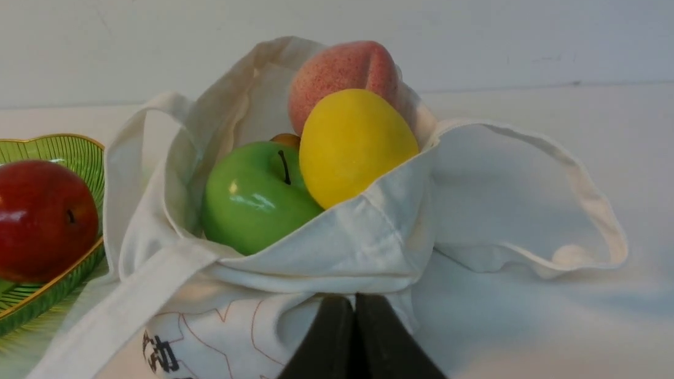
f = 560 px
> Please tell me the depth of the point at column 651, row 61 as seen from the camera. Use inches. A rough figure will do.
21 inches.
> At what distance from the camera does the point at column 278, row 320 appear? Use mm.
214 millimeters.
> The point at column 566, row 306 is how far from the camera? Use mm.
325 millimeters.
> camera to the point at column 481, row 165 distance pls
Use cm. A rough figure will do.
45 centimeters.
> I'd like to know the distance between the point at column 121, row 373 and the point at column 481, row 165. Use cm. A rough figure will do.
30 centimeters.
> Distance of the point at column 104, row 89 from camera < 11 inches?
No.
